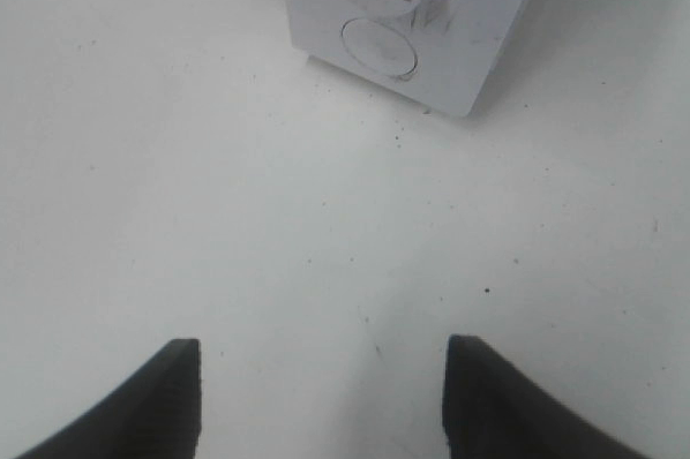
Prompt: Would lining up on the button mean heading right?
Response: yes

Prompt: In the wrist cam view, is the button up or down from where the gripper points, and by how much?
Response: up 0.057 metres

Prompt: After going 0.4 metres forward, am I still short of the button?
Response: no

